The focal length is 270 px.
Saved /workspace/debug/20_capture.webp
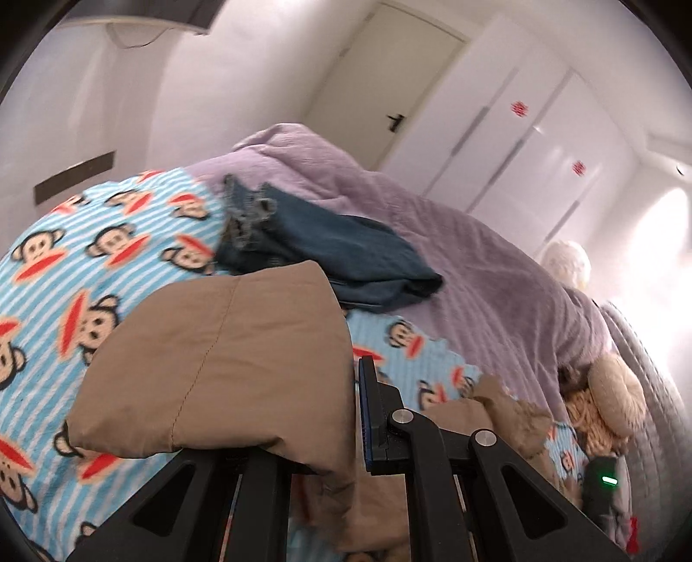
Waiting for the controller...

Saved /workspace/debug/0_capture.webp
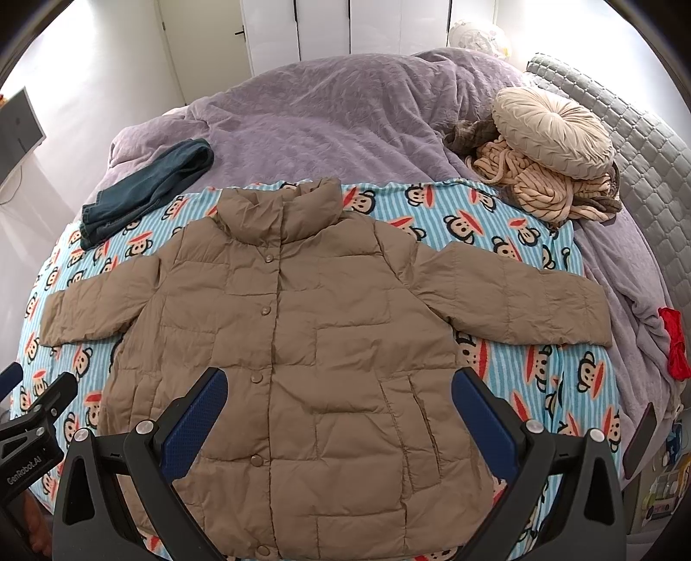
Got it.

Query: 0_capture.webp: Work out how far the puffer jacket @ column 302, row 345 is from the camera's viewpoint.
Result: Maybe 34.3 centimetres.
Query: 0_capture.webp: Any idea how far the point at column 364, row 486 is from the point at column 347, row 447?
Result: Just about 5.1 centimetres.
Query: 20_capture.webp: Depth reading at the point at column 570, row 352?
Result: I'd estimate 74.8 centimetres.
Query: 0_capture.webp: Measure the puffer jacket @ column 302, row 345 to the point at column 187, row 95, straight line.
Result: Looks like 312.2 centimetres.
